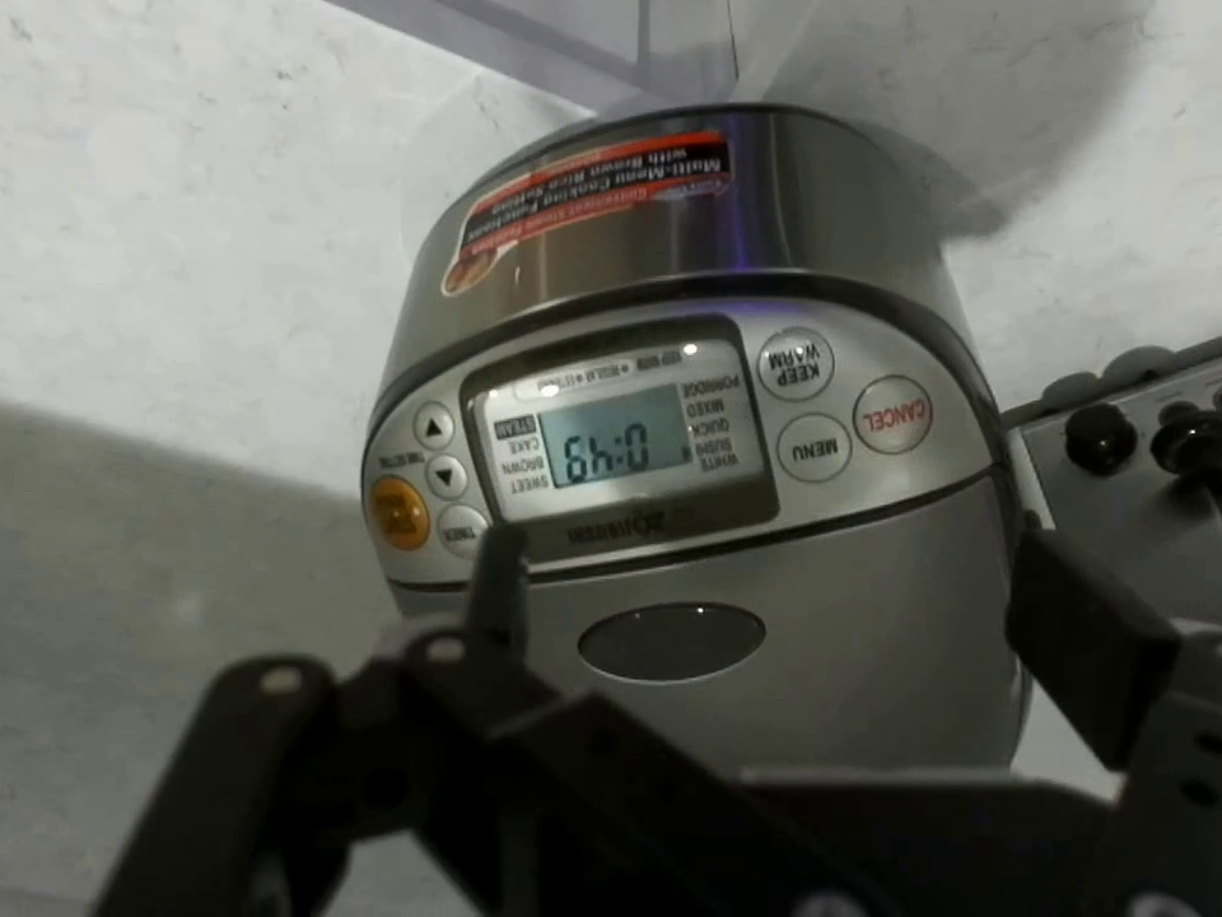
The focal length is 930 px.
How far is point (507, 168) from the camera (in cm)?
34.2
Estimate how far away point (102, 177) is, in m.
0.398
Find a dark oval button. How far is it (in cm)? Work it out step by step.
Position in the image: (671, 639)
Edges: (578, 642), (763, 642)
Apparent size = 763 − 578 = 185 px
True size ≈ 5.7 cm
Depth = focal length × true size ÷ apparent size = 930 × 5.7 ÷ 185 = 28.7 cm
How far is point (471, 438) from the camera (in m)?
0.278
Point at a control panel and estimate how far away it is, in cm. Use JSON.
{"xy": [660, 432], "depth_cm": 26.7}
